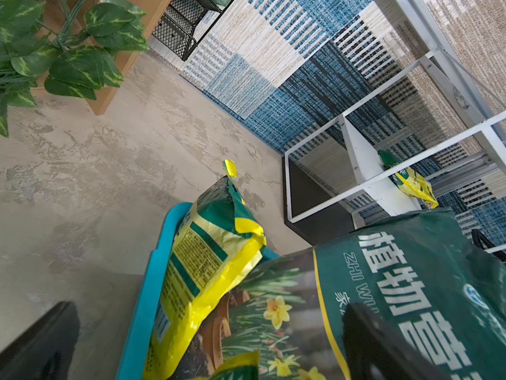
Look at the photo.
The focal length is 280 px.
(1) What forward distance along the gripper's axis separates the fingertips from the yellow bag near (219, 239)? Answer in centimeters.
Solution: 11
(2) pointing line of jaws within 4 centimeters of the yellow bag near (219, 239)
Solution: no
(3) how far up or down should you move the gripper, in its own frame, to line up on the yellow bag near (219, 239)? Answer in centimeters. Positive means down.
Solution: 7
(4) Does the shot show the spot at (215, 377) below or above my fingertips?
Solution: below
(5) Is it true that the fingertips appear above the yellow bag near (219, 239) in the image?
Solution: no
